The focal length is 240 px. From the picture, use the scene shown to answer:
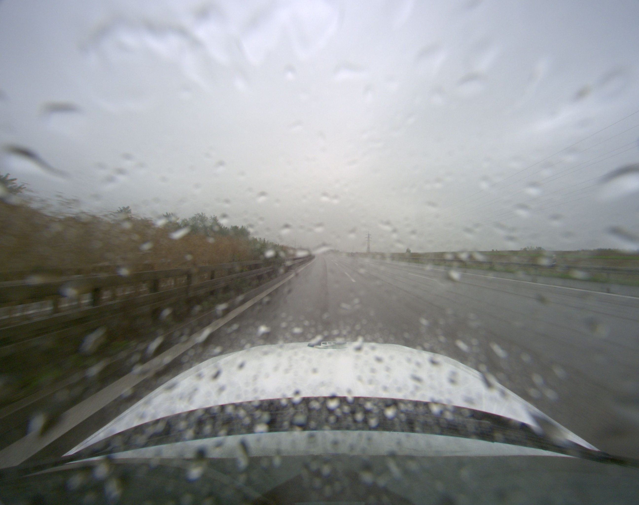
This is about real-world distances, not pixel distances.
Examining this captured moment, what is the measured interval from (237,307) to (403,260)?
3891cm

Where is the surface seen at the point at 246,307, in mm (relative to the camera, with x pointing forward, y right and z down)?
(6829, -2212, 1592)

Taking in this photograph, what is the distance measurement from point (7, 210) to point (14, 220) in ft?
0.87

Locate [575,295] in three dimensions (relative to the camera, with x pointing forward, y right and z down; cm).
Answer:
(813, 855, 147)

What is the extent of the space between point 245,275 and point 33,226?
23.2ft

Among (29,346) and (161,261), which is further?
(161,261)

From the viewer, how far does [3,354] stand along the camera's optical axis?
2.48 meters

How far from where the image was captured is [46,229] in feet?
12.1

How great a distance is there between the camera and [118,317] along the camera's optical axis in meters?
3.76

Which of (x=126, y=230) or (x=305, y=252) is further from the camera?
(x=305, y=252)

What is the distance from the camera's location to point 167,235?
691cm

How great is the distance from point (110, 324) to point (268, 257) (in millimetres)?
10895

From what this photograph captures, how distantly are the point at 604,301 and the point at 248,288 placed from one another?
37.0 ft

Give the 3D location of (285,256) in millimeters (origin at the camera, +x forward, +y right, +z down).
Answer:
(17734, -2878, 409)

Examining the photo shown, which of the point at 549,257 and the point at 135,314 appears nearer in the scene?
the point at 135,314

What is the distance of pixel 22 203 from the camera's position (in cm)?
344

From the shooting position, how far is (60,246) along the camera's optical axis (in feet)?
12.4

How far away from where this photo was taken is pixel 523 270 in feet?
54.7

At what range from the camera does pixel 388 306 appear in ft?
22.0

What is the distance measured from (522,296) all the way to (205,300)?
10.1m

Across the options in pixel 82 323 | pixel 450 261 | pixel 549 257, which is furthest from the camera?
pixel 450 261

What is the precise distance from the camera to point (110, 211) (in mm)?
5042

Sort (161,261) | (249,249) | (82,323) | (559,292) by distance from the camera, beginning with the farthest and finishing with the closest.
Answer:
(249,249)
(559,292)
(161,261)
(82,323)
